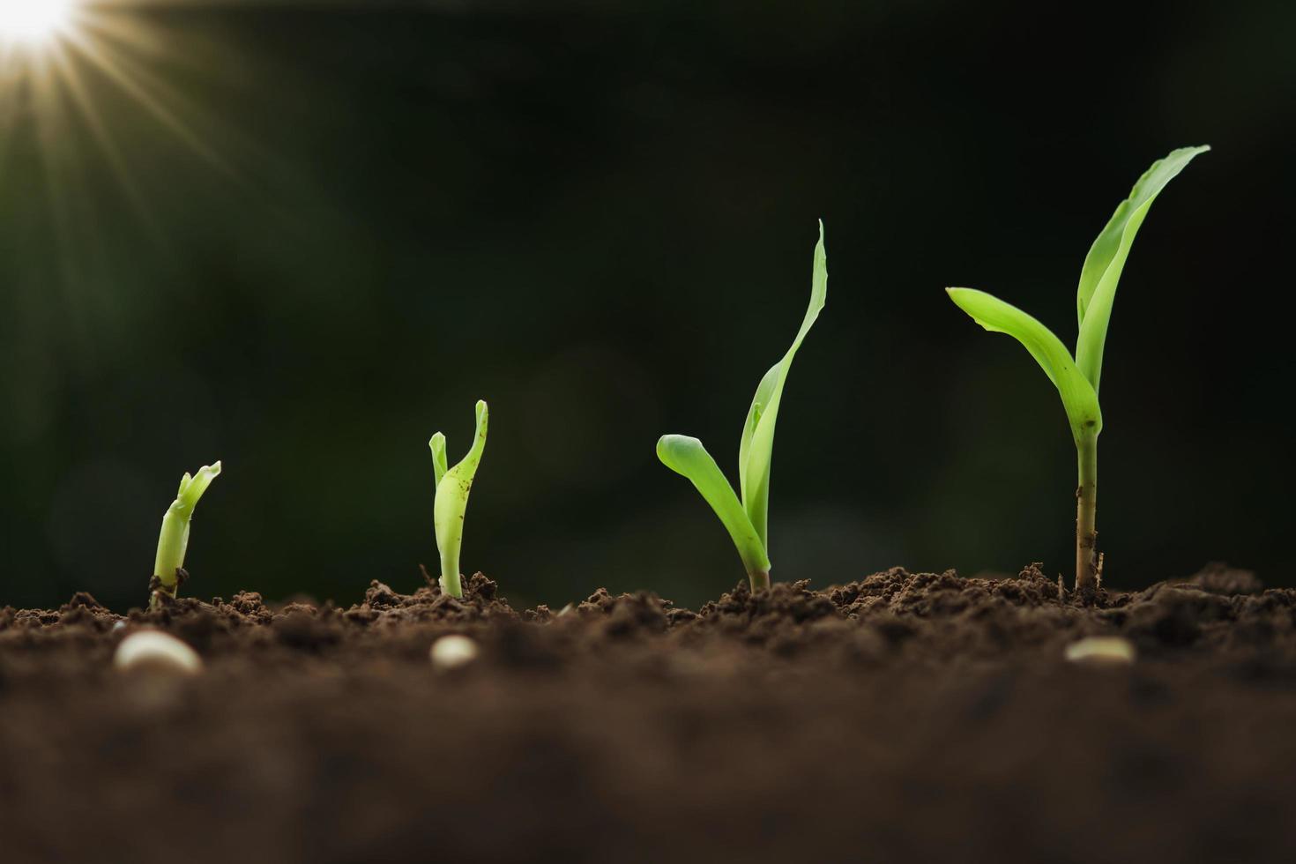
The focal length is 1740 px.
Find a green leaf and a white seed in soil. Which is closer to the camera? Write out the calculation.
Green leaf: pixel (769, 411), depth ≈ 32.9 cm
White seed in soil: pixel (156, 654), depth ≈ 25.0 cm
Comparison: 25.0 < 32.9
Closer: white seed in soil
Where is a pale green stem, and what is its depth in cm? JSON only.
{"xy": [1086, 515], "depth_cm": 32.7}
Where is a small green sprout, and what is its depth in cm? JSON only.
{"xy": [1089, 345], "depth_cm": 32.9}
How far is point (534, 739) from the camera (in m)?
0.205
